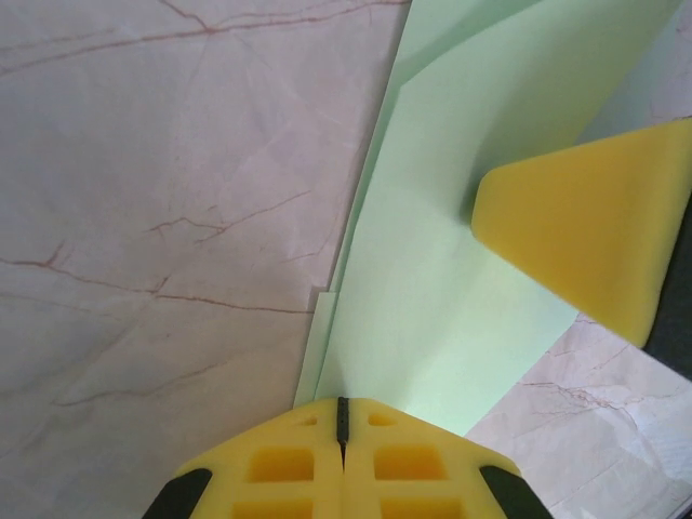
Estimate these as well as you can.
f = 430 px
[request] The paper @ 455,250: how do the jaws need to move on all three axes to get there?
[reply] Right by 26 millimetres / up by 32 millimetres / forward by 20 millimetres
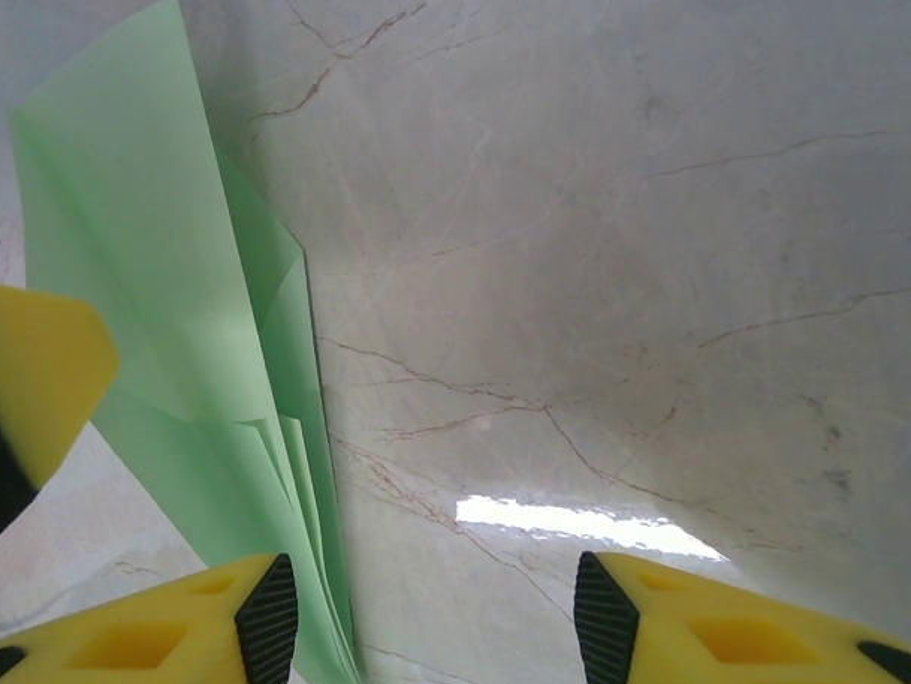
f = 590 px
[request] The paper plane @ 163,300: how do the jaws need to move on all three axes to get there?
[reply] Left by 74 millimetres / up by 17 millimetres / forward by 83 millimetres
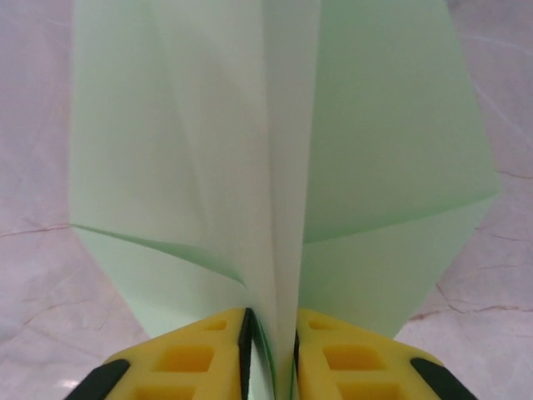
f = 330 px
[request] The thin pale-green folded paper sheet @ 283,167: how do the jaws need to move on all three axes to get there?
[reply] Right by 5 millimetres / up by 39 millimetres / forward by 22 millimetres
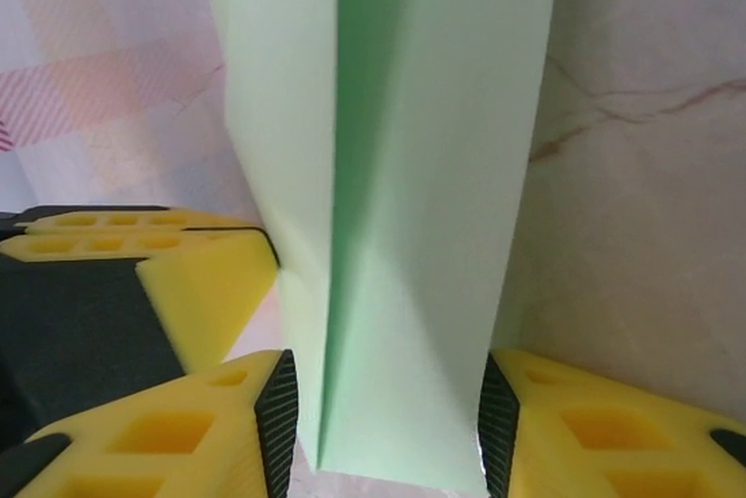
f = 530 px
[request] The creased paper @ 397,120: how do the jaws need to move on all three axes to get there?
[reply] Right by 2 millimetres / up by 41 millimetres / forward by 16 millimetres
